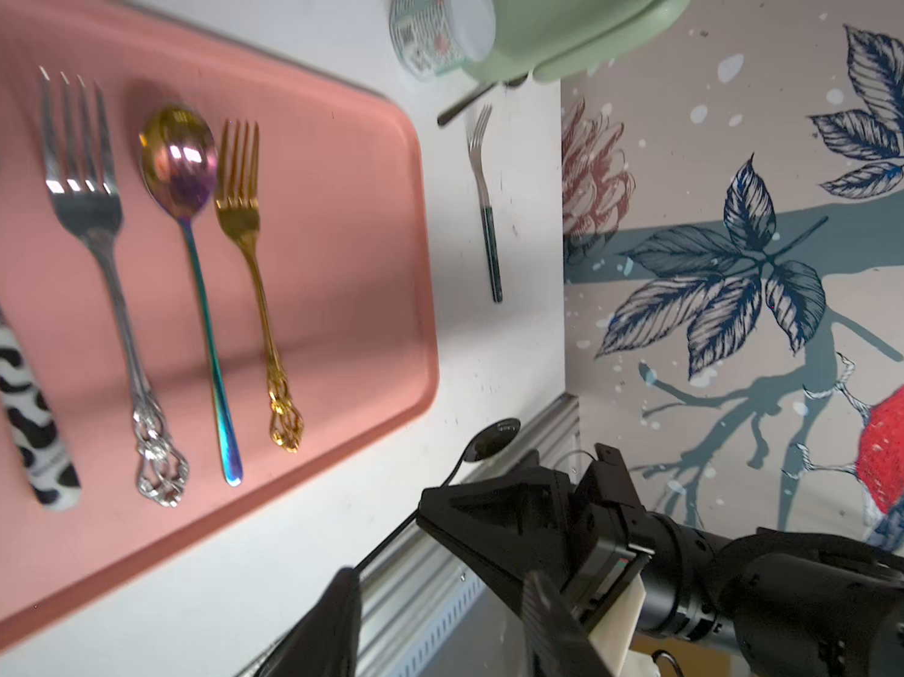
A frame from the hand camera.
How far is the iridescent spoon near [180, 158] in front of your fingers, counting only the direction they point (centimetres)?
Still 17.4 centimetres.
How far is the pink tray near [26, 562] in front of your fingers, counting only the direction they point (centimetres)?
6.8 centimetres more.
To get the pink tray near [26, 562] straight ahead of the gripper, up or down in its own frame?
You'd move down.
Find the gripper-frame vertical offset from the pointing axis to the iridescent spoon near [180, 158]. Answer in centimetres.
It's 7.8 centimetres up in the gripper's frame.
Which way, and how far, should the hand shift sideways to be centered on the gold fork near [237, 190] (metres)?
It comes to 0.132 metres left.
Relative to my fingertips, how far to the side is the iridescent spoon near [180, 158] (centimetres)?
Should be 14.0 centimetres left.
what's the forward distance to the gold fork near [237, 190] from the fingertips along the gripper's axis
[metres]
0.211 metres from the fingertips.
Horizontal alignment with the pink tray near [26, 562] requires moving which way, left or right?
Should be left.
